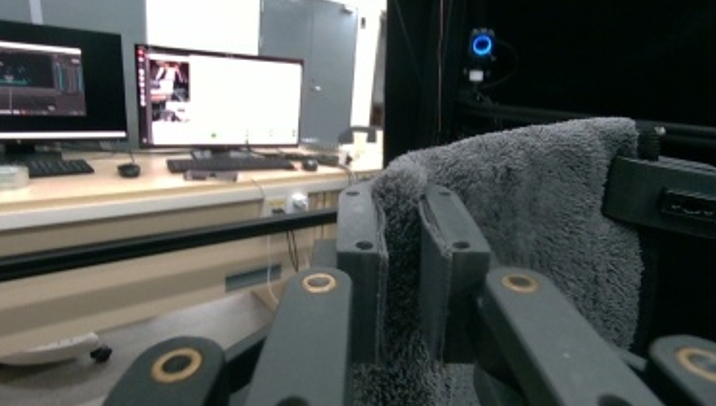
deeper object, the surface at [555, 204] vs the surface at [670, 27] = surface at [670, 27]
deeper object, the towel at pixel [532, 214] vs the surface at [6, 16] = surface at [6, 16]
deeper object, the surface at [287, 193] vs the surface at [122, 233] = surface at [287, 193]
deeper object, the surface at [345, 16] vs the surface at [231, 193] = surface at [345, 16]
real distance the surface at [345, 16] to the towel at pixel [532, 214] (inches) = 206.9
